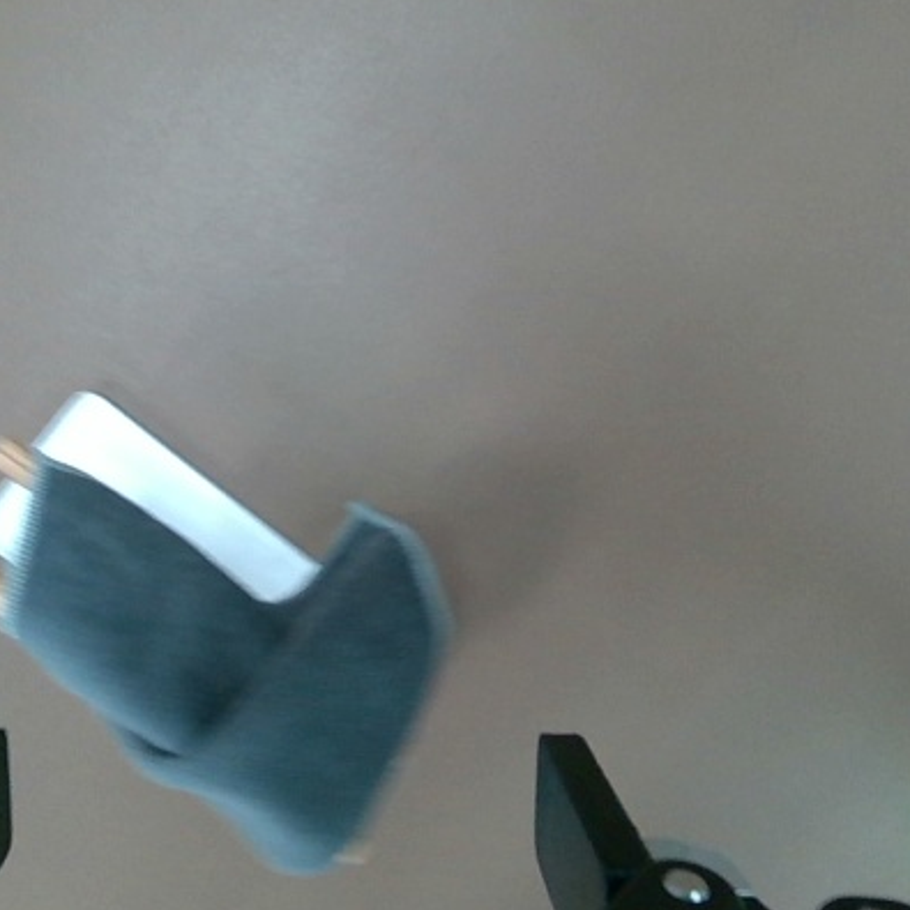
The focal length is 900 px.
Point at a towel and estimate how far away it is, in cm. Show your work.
Location: (273, 710)
Opposite edges: (4, 605), (419, 713)
Span in the image = √((419 − 4)² + (713 − 605)²) = 429 px
Actual span ≈ 19.2 cm
Depth = focal length × actual span ÷ span in the image = 900 × 19.2 ÷ 429 = 40.3 cm
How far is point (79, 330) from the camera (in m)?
0.486
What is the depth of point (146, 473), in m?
0.491
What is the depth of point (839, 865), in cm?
53.1
